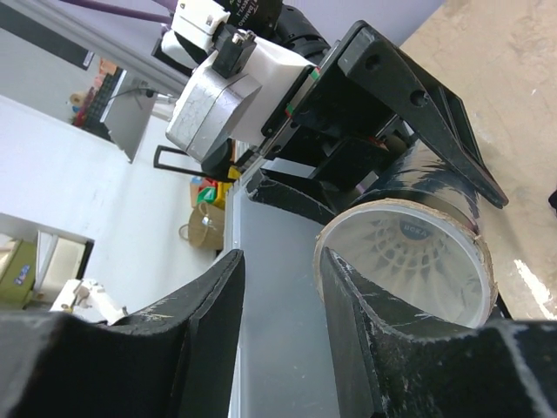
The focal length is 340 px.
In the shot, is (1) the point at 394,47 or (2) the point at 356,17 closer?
(1) the point at 394,47

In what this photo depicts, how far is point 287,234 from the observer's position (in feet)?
2.42

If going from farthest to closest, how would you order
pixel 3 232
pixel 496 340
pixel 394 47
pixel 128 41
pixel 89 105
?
pixel 89 105 > pixel 3 232 > pixel 128 41 > pixel 394 47 > pixel 496 340

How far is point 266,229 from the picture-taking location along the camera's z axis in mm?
818

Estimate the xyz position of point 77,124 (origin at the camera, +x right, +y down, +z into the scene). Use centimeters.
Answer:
(-160.1, -69.6, 261.3)

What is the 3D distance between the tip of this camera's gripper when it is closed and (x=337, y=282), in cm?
4.7

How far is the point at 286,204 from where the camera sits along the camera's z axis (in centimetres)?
22.3

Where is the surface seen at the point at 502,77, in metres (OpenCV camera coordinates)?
(0.292, -0.184, 0.454)

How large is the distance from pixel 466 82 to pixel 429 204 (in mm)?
459

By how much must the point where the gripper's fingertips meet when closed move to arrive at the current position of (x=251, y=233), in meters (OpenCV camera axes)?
(-0.083, 0.031, 0.715)

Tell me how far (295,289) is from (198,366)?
0.59 meters

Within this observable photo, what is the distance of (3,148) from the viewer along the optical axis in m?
2.15

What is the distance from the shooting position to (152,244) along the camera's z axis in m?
2.44

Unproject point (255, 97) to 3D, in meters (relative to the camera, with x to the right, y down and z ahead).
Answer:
(-0.016, -0.063, 0.185)

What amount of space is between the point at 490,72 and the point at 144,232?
2388 mm

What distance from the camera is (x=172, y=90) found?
2.298 feet

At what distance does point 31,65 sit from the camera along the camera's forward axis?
2.58 m

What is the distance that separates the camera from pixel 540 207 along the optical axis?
366 mm

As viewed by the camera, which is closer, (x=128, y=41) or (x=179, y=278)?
(x=128, y=41)

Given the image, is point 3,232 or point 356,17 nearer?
point 356,17

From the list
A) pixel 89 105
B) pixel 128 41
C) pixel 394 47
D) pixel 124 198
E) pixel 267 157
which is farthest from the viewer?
pixel 89 105

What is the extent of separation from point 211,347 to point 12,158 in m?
2.73

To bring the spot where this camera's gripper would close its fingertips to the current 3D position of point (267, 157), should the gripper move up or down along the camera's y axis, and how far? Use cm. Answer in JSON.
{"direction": "up", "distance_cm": 5.4}

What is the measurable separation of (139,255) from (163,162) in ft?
2.25

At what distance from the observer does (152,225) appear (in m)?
2.51

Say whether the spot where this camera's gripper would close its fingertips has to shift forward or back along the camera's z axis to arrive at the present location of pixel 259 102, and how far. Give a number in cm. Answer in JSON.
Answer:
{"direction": "forward", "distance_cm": 3.9}

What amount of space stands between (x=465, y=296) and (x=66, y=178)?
266.7cm
